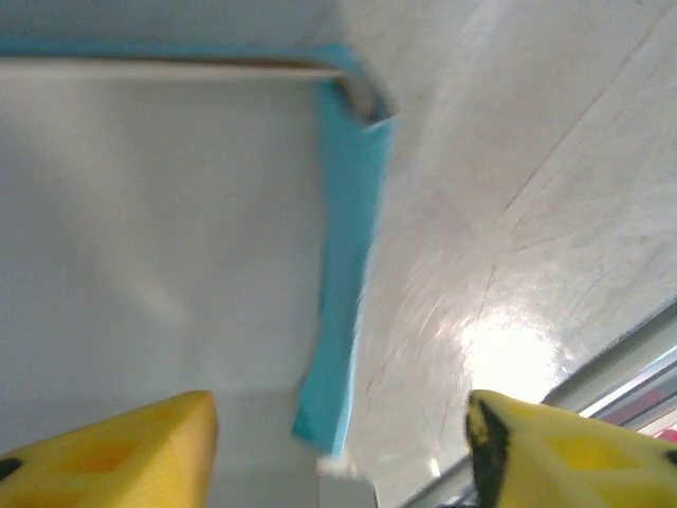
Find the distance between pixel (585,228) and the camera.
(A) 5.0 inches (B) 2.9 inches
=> A
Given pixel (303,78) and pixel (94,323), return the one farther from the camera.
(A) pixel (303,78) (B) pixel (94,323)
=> B
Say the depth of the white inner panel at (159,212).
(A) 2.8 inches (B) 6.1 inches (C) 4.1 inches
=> C
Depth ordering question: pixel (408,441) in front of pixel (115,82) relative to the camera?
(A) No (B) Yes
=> A
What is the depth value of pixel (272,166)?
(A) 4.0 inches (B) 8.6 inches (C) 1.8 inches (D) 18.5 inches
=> A
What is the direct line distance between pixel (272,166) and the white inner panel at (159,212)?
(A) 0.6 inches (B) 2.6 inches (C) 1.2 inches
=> C
